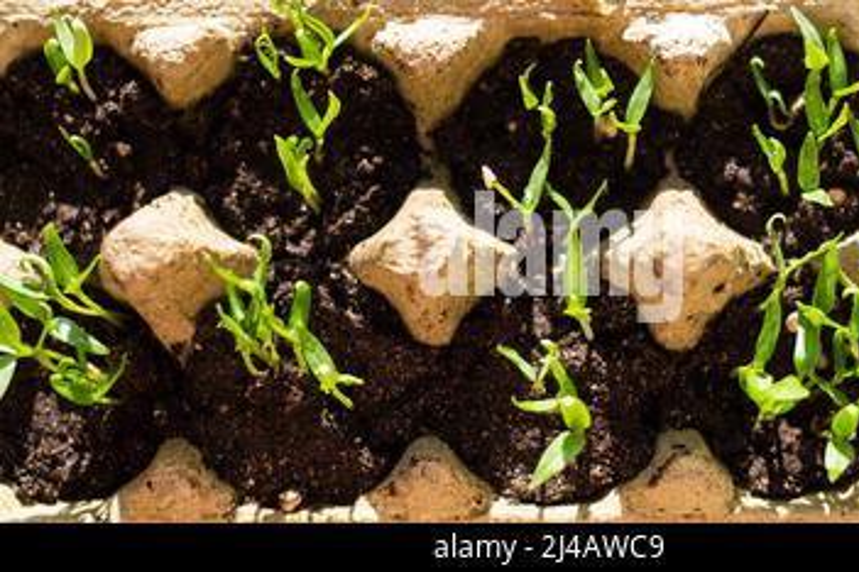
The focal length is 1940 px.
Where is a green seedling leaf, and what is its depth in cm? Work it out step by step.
Location: (314, 113)
Edge pixels: (294, 72), (324, 143)
Span in the image = sqrt((324 - 294)^2 + (143 - 72)^2) = 77 px
Real span ≈ 1.4 cm
Depth = focal length * real span / span in the image = 1940 * 1.4 / 77 = 35.3 cm
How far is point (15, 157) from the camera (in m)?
0.366
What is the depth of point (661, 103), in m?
0.362
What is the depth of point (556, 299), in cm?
35.5
